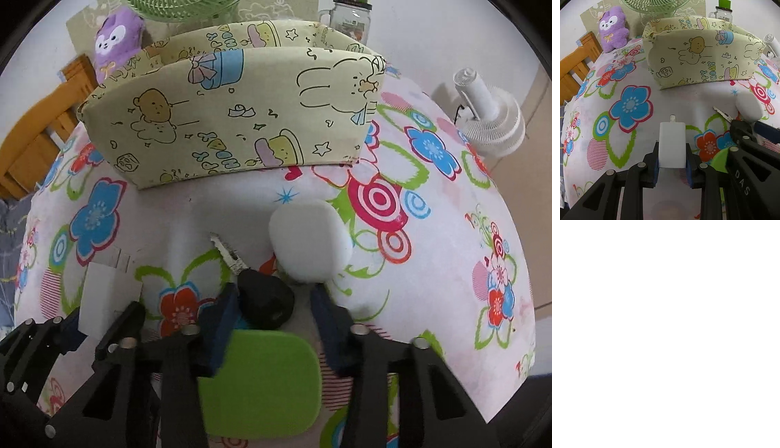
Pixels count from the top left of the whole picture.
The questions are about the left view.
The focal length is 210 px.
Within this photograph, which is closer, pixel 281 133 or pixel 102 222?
pixel 281 133

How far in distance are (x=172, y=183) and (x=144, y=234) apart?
4.9 cm

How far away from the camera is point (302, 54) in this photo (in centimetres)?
7.5

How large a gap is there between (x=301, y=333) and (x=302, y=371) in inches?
0.92

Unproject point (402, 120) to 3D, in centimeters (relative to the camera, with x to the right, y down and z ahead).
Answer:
(15.9, -14.4, 20.0)

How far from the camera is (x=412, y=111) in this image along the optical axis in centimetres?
21.3

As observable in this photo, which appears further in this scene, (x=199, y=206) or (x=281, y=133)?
(x=199, y=206)

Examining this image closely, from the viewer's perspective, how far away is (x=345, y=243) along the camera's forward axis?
11.7cm

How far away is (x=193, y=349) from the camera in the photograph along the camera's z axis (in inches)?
2.70

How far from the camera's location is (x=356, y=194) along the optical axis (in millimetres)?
154

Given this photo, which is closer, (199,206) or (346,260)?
(346,260)

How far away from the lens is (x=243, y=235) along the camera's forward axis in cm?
14.1

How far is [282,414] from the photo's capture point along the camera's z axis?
89 mm

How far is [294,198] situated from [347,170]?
0.06 meters

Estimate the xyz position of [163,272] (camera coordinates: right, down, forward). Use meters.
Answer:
(-0.077, 0.025, 0.131)

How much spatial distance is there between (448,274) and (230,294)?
0.527 feet

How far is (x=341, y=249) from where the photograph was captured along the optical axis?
115 mm
